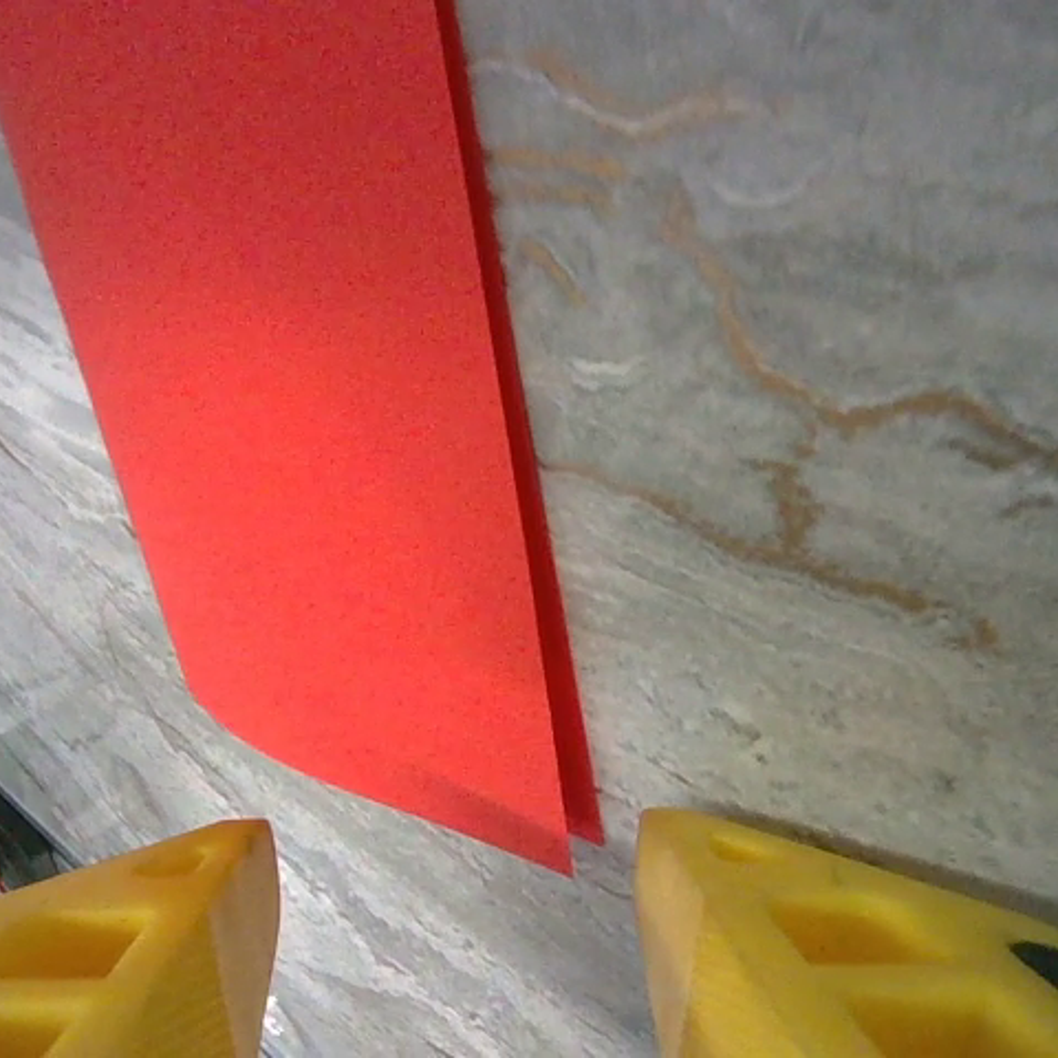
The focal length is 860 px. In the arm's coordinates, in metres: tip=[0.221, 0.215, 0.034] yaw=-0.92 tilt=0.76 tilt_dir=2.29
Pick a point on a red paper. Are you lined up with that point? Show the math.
Red paper: pixel (314, 419)
Going straight down, the gripper lands at: (550, 775)
Gap right in the image ≈ -0.042 m
Gap up in the image ≈ 0.036 m
Image right, in the arm's axes = (cos(yaw), sin(yaw)) = (cos(-0.92), sin(-0.92)) = (0.606, -0.796)
Image up, in the arm's axes = (-sin(yaw), cos(yaw)) = (0.796, 0.606)
Move = gap right · image right + gap up · image up = -0.042 · (0.606, -0.796) + 0.036 · (0.796, 0.606) = (0.003, 0.055) m
Target = tip + move = (0.221, 0.215) + (0.003, 0.055) = (0.224, 0.270) m
Distance to move = √(0.003² + 0.055²) = 0.055 m
Lined up (within 0.02 m)? 0.055 ≥ 0.02, so no
